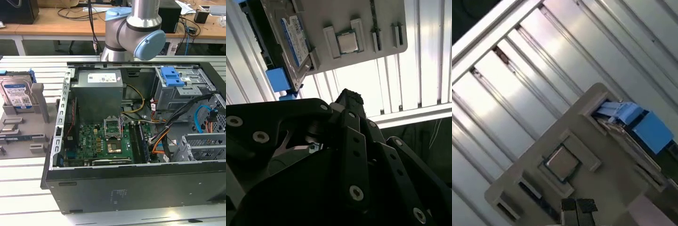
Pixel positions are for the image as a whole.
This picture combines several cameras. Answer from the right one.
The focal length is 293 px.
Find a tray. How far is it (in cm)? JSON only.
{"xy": [611, 178], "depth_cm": 36.9}
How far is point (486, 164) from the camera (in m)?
0.373
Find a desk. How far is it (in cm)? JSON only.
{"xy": [654, 15], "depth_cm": 38.0}
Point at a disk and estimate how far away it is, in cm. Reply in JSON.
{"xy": [647, 129], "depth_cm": 21.8}
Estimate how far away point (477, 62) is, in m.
0.374
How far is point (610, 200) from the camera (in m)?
0.370
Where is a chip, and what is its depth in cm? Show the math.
Position in the image: (561, 160)
Edge pixels: (552, 173), (571, 153)
Size in the image = √((571 - 552)² + (173 - 153)²) = 28 px
True size ≈ 3.3 cm
Distance = focal length × true size / size in the image = 293 × 3.3 / 28 = 34.5 cm
